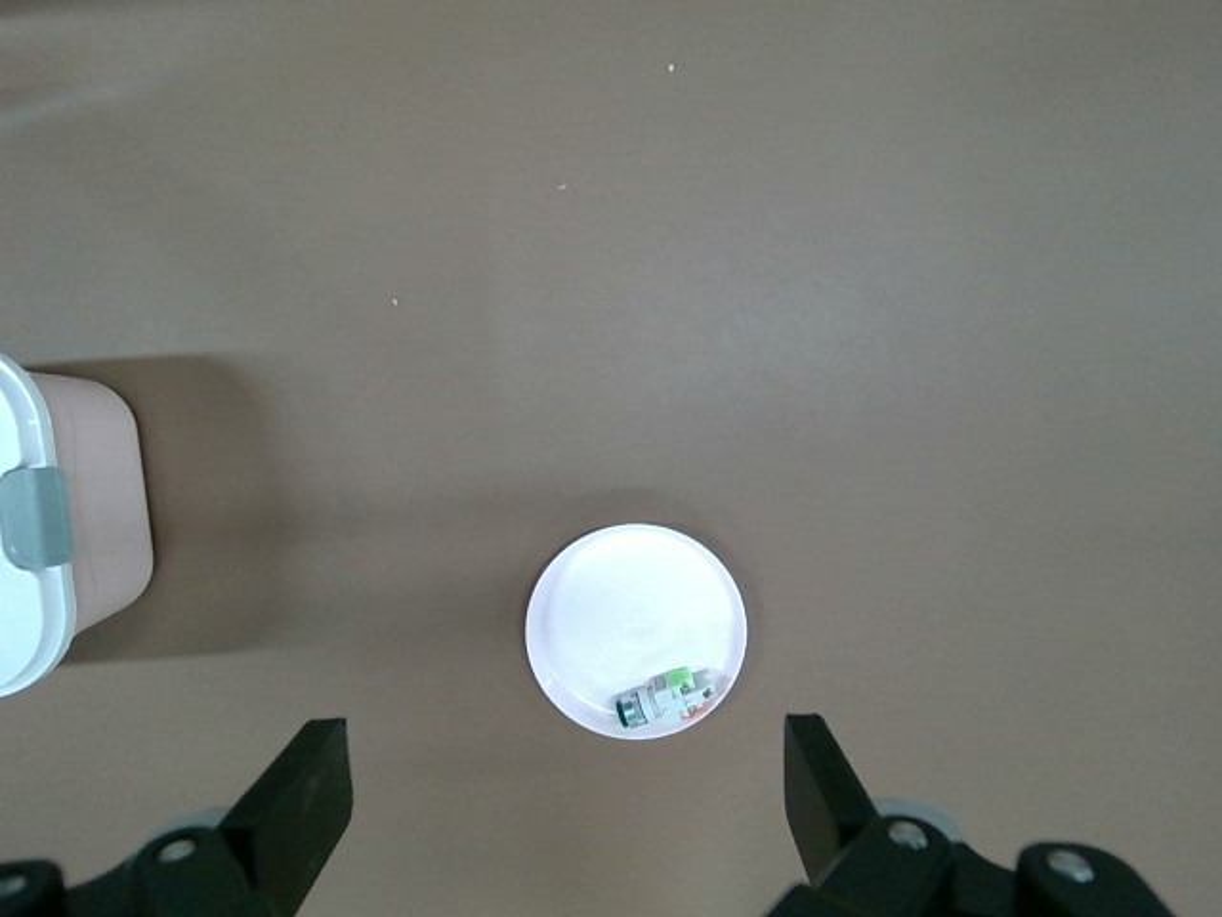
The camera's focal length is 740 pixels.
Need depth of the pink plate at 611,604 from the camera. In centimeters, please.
62.4 cm

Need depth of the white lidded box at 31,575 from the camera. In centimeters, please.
47.6 cm

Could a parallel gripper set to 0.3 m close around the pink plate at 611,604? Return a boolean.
true

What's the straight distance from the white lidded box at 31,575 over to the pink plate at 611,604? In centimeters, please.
40.7 cm

